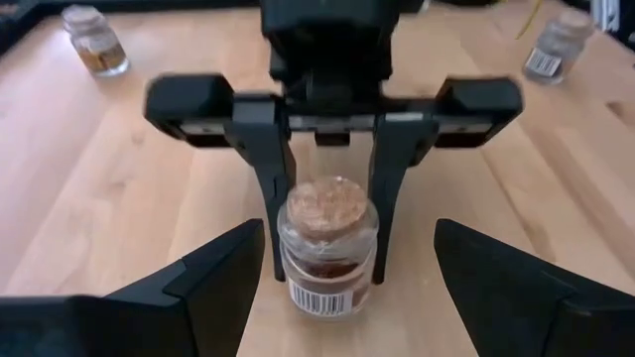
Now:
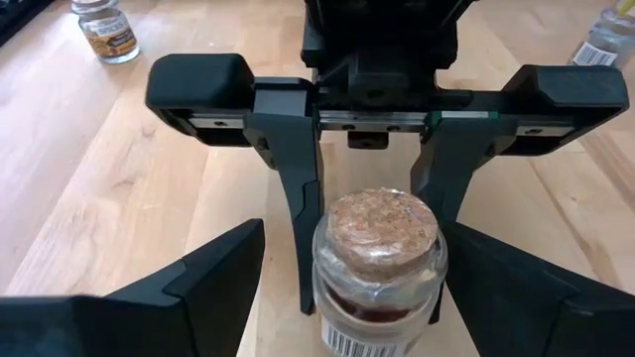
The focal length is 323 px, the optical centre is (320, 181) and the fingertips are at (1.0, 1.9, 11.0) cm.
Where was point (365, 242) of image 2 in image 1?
[313, 216]
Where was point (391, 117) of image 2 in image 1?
[347, 120]
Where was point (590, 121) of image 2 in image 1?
[503, 120]
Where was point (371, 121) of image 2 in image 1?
[330, 124]
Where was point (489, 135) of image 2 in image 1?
[417, 133]
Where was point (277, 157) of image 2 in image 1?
[252, 156]
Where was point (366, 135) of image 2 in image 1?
[327, 135]
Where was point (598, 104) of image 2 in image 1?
[499, 108]
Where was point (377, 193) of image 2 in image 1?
[325, 181]
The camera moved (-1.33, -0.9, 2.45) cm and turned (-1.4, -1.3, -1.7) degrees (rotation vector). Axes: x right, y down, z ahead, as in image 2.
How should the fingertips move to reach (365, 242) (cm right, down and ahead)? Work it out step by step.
In image 1: (313, 216)
Lens distortion: small
Without the rotation = (313, 216) rotated by (1.4, 1.3, 1.7) degrees = (319, 208)
Parallax in x = 319 - 365 = -46 px
Pixels from centre = 319 - 320 = -1 px
Depth = (focal length * move right - pixels from centre * move ahead) / parallax = (323 * (-1.33) - (-1) * 2.45) / (-46) = (-429.59 - (-2.45)) / (-46) = -427.14 / (-46) = 9.3 cm
Right of the camera = (x - centre x) * depth / focal length = (365 - 320) * 9.3 / 323 = 1.3 cm
Down from the camera = (y - centre y) * depth / focal length = (242 - 181) * 9.3 / 323 = 1.8 cm
From the fingertips = (right, down, depth) - fingertips = (1.3, 1.8, 9.3) - (1.0, 1.9, 11.0) = (0.3, -0.1, -1.7) cm
Would closing now pinch that exact spot? yes
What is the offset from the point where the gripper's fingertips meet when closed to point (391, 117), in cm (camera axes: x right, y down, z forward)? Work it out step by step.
In image 1: (347, 120)
Lens distortion: small
Without the rotation = (347, 120) rotated by (1.4, 1.3, 1.7) degrees = (356, 113)
Parallax in x = 356 - 391 = -35 px
Pixels from centre = 356 - 320 = 36 px
Depth = (focal length * move right - pixels from centre * move ahead) / parallax = (323 * (-1.33) - 36 * 2.45) / (-35) = (-429.59 - 88.2) / (-35) = -517.79 / (-35) = 14.8 cm
Right of the camera = (x - centre x) * depth / focal length = (391 - 320) * 14.8 / 323 = 3.3 cm
Down from the camera = (y - centre y) * depth / focal length = (117 - 181) * 14.8 / 323 = -2.9 cm
From the fingertips = (right, down, depth) - fingertips = (3.3, -2.9, 14.8) - (1.0, 1.9, 11.0) = (2.3, -4.8, 3.8) cm
Would closing now pinch that exact spot? no
